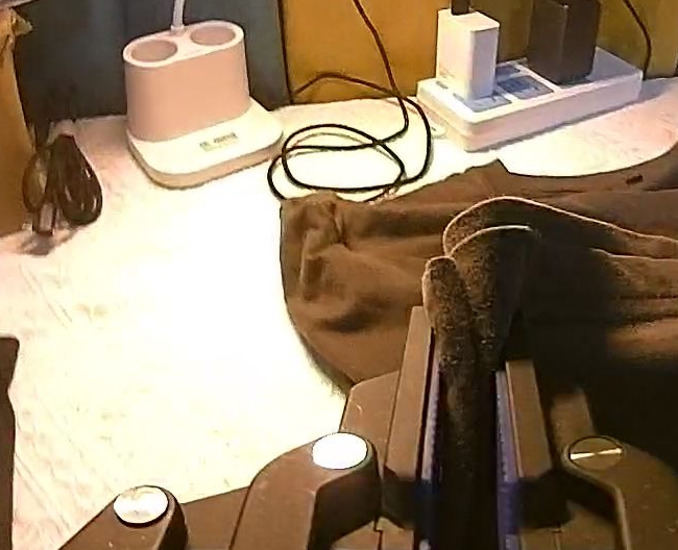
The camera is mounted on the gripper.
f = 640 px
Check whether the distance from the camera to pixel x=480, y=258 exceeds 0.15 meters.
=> no
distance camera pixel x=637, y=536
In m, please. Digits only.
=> 0.063
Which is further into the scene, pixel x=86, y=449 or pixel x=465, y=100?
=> pixel x=465, y=100
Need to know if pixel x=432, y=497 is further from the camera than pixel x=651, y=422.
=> no
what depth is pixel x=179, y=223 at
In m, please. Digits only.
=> 0.389
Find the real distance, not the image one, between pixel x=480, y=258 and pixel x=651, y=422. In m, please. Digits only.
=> 0.055
